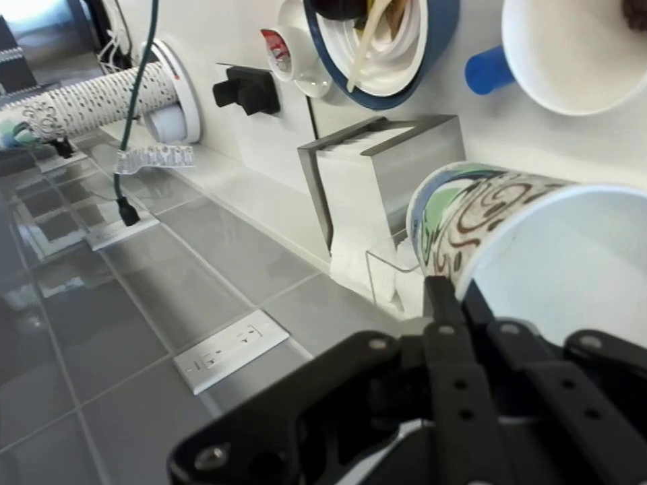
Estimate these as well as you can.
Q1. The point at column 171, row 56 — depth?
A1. about 106.0 cm

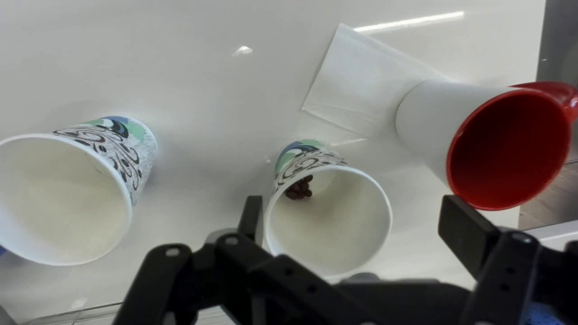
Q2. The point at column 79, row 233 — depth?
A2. about 23.5 cm

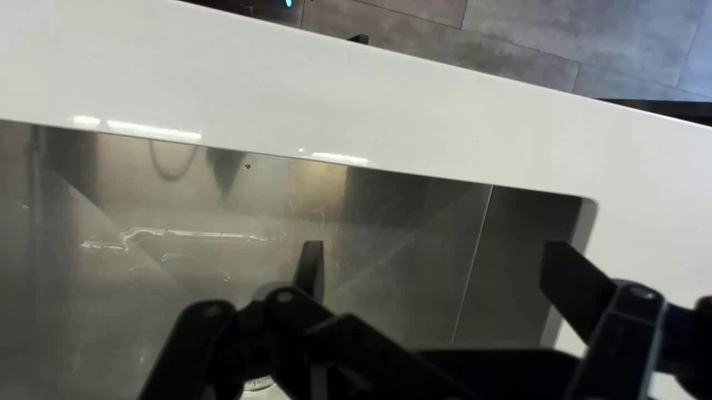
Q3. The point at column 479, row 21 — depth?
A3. about 156.5 cm

